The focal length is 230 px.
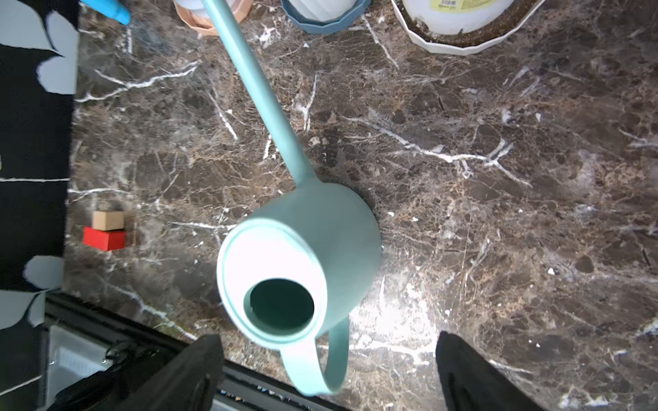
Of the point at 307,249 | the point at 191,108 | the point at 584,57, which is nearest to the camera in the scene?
the point at 307,249

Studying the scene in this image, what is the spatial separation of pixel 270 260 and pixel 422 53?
0.944 ft

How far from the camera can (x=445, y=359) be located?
0.282ft

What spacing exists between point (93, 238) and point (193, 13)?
375 millimetres

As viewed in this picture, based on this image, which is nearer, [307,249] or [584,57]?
[307,249]

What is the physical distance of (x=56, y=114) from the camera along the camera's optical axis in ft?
1.50

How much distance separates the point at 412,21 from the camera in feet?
0.89

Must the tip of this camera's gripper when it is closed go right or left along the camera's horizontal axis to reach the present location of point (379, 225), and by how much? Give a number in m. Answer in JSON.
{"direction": "right", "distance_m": 0.069}

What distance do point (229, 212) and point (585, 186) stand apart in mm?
436

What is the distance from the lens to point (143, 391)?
0.204ft

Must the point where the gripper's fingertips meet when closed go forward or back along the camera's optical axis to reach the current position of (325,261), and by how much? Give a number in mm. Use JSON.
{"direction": "forward", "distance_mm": 55}

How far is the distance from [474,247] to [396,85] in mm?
206

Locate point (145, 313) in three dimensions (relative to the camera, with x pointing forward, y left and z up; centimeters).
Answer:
(40.6, 31.9, -16.7)

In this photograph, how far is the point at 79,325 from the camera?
0.45 metres

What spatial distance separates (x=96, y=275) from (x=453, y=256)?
61.2 centimetres

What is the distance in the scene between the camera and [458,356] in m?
0.08

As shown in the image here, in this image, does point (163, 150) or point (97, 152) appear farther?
point (97, 152)

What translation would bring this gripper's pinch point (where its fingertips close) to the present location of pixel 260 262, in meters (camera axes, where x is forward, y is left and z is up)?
(0.057, 0.043, 0.019)

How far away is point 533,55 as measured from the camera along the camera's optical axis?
0.25 meters

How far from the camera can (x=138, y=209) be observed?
1.323 ft

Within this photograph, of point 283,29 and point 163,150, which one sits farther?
point 163,150

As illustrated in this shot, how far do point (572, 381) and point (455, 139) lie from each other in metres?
0.28

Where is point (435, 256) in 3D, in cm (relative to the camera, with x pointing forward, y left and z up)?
(28.2, -13.3, -5.1)

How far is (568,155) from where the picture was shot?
0.24 metres

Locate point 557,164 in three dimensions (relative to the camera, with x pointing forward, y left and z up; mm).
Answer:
(248, -249, 47)

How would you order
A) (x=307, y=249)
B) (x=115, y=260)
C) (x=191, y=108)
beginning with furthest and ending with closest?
(x=115, y=260) → (x=191, y=108) → (x=307, y=249)

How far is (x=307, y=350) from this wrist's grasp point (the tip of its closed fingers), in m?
0.08
